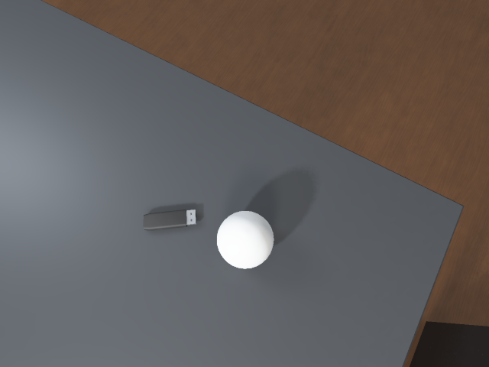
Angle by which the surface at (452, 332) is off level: 90°
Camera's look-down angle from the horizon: 70°
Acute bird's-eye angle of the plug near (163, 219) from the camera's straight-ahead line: 88°
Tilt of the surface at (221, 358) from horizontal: 0°
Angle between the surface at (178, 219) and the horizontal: 0°
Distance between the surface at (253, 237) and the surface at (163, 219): 9.9 cm
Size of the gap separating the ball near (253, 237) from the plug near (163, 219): 3.0 cm
